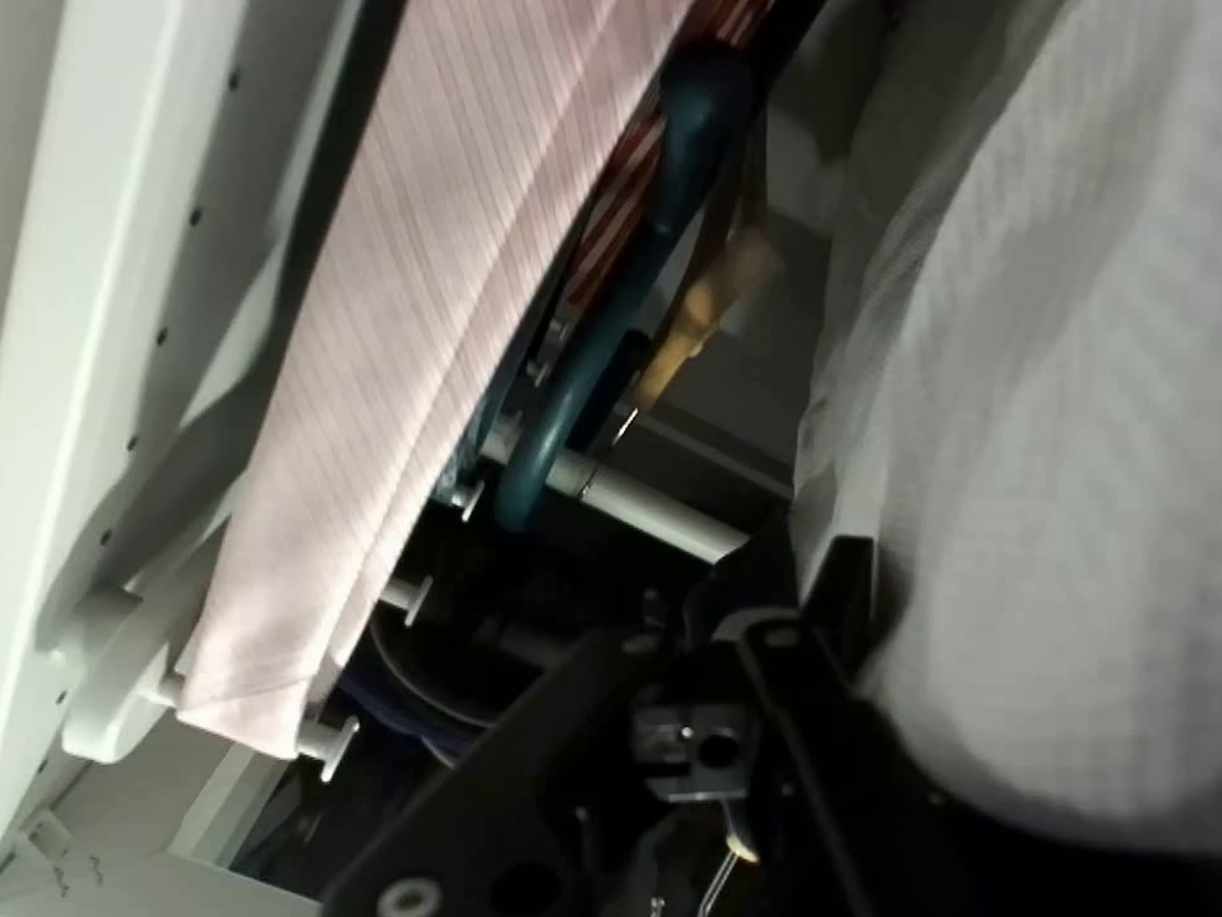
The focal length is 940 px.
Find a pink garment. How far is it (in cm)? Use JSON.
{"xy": [519, 74], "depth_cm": 13.1}
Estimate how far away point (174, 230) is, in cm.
15.0
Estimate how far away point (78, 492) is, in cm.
16.5
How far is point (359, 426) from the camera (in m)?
0.16
